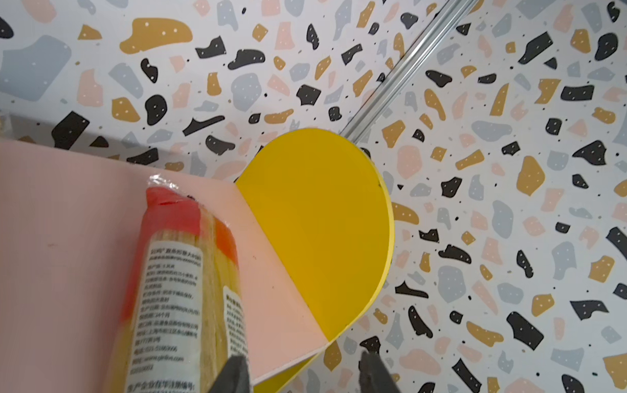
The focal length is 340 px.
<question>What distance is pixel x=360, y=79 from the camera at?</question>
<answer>Roughly 27.6 in.</answer>
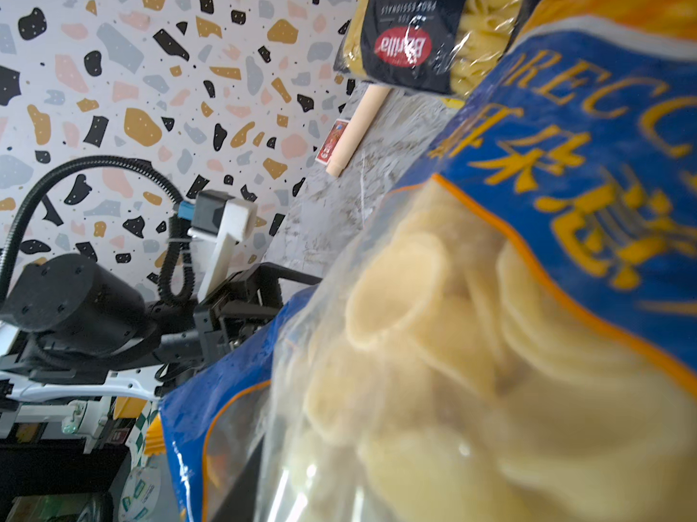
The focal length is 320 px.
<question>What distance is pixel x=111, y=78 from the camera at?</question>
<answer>Roughly 21.6 in.</answer>
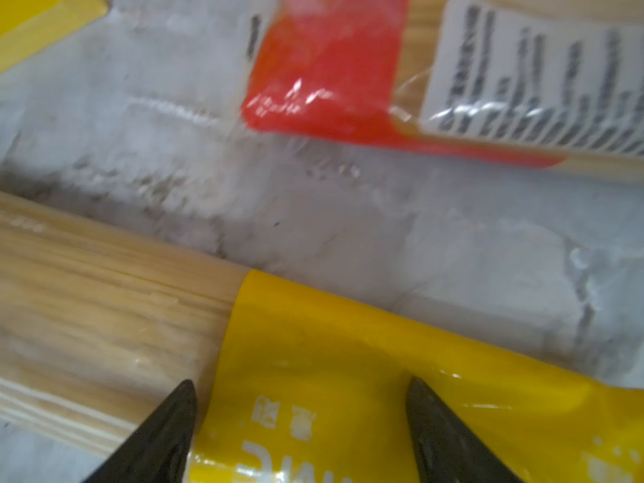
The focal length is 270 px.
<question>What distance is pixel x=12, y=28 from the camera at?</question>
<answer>Roughly 4.1 in.</answer>
